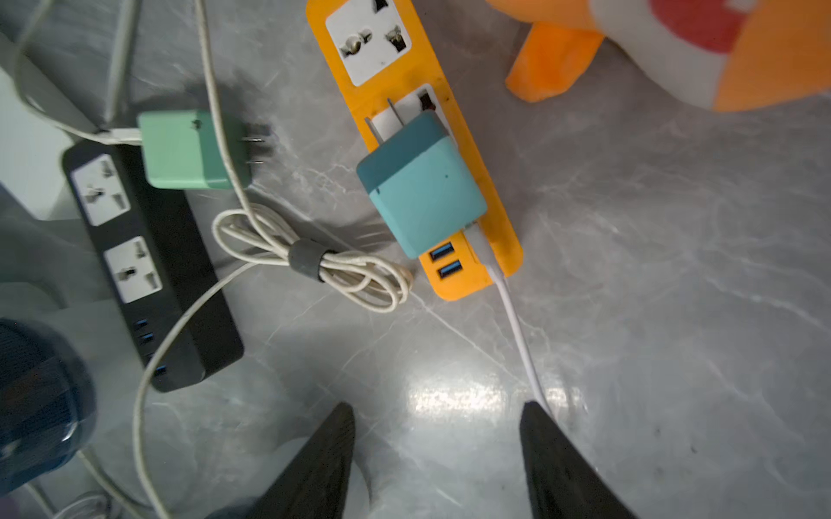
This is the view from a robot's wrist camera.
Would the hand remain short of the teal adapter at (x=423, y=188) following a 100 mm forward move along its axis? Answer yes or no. No.
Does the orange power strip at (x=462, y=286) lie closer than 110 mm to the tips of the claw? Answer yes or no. Yes.
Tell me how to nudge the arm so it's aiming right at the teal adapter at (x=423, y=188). Roughly 3 mm left and 57 mm up.
